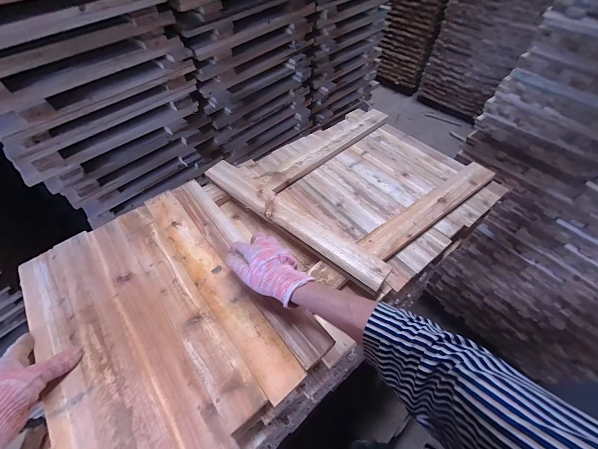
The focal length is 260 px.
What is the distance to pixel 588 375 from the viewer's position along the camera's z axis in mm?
1177

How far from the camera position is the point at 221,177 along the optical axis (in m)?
0.645

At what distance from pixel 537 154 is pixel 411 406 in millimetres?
1178

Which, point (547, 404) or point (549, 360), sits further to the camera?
point (549, 360)

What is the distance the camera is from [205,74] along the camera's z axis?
2.760 ft

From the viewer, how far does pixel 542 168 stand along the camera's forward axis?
1032 millimetres

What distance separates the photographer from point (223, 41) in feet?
2.658

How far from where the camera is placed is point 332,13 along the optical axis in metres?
1.068

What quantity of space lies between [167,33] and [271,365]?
2.935ft

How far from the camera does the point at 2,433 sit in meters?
0.298

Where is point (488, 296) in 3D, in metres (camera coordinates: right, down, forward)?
(1.011, 0.383, 1.416)

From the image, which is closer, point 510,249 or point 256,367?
point 256,367

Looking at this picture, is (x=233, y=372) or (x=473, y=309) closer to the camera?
(x=233, y=372)

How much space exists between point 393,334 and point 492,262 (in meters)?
1.310

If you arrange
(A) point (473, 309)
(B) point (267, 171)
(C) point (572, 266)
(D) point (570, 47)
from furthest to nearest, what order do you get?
(A) point (473, 309), (C) point (572, 266), (D) point (570, 47), (B) point (267, 171)

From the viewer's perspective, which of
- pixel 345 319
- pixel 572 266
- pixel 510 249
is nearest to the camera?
pixel 345 319

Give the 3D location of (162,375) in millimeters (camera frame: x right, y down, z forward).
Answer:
(-201, 222, 391)

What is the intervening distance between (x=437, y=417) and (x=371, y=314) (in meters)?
0.123

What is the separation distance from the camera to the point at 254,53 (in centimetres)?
90.8

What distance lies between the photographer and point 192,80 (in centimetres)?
83.7

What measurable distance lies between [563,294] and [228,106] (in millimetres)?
1567

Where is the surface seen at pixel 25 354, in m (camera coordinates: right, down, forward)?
(-0.405, 0.192, 0.392)

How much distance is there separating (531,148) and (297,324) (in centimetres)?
118.7
